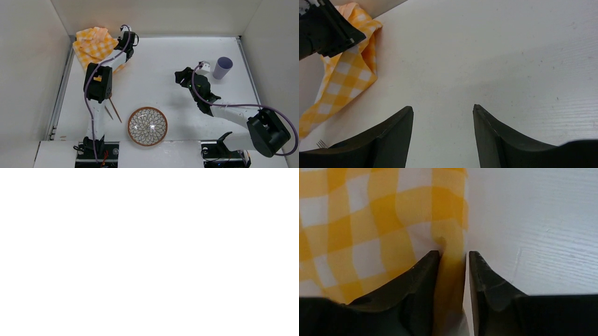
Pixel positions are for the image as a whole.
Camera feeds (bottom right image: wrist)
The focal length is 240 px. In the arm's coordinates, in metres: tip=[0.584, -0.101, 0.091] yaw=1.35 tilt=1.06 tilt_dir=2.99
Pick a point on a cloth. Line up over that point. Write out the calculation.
Cloth: pixel (348, 201)
Going straight down, the gripper lands at: (459, 254)
Offset right in the image ≈ -0.097 m
Offset up in the image ≈ 0.047 m
Image right, in the arm's axes = (cos(yaw), sin(yaw)) = (cos(1.35), sin(1.35)) = (0.219, 0.976)
Image up, in the arm's axes = (-sin(yaw), cos(yaw)) = (-0.976, 0.219)
Move = offset right × image right + offset up × image up = -0.097 × (0.219, 0.976) + 0.047 × (-0.976, 0.219) = (-0.067, -0.084) m
New position = tip + move = (0.584, -0.101) + (-0.067, -0.084) = (0.517, -0.185) m
Distance to move = √((-0.067)² + (-0.084)²) = 0.107 m
Lined up to begin with (within 0.02 m)? 0.107 ≥ 0.02, so no
